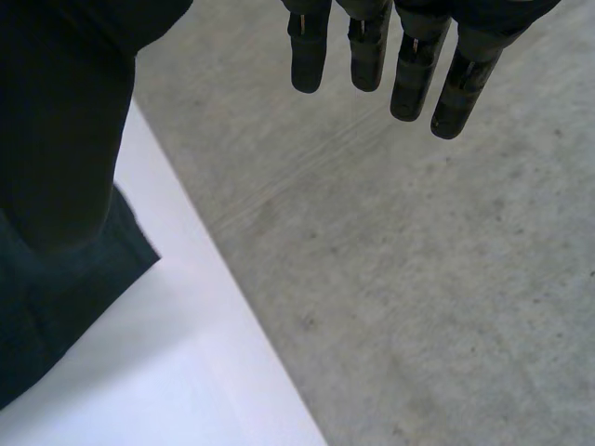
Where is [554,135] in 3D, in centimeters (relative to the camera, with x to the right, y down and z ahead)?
(35.3, -11.5, 49.2)

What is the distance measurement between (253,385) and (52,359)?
0.883 ft

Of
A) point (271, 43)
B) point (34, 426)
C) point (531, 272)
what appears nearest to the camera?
point (34, 426)

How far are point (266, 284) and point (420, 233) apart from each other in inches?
9.98

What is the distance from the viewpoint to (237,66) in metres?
0.623

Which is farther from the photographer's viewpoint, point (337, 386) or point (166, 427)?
point (337, 386)

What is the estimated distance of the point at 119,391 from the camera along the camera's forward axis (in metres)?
0.298

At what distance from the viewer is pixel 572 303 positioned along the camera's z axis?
480 millimetres

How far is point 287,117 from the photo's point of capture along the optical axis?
0.596m

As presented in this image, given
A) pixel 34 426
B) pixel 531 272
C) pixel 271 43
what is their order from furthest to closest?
pixel 271 43
pixel 531 272
pixel 34 426

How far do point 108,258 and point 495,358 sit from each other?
51.0 centimetres

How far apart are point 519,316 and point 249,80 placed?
54.4 cm

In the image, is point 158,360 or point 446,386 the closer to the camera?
point 158,360

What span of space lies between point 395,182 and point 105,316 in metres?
0.414

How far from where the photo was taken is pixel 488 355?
50.6 cm

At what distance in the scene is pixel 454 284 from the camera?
52.1 cm

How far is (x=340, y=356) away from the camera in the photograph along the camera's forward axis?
562mm

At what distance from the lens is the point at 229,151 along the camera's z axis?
0.623m

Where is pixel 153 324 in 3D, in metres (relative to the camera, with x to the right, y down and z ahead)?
(-0.145, 0.109, 0.378)

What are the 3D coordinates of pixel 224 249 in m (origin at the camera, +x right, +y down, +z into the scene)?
(-0.118, 0.050, 0.620)

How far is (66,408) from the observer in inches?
10.02

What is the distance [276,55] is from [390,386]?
0.551m

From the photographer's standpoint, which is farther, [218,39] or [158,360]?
[218,39]
